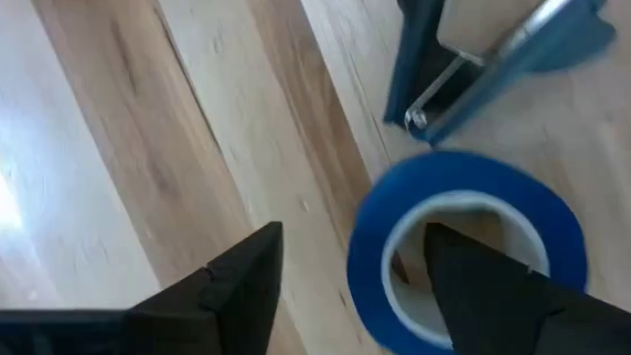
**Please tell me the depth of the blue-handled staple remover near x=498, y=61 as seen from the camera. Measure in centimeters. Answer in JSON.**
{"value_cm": 9}

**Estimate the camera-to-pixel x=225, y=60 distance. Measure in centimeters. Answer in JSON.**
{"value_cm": 12}

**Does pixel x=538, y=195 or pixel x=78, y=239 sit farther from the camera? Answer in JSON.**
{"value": "pixel x=78, y=239"}

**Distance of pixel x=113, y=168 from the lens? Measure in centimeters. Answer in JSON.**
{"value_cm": 13}

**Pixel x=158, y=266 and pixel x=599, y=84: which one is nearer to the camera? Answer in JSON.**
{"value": "pixel x=599, y=84"}

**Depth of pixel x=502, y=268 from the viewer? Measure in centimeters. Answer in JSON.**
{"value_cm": 7}

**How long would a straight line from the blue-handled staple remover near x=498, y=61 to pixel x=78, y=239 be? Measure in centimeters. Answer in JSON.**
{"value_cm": 16}

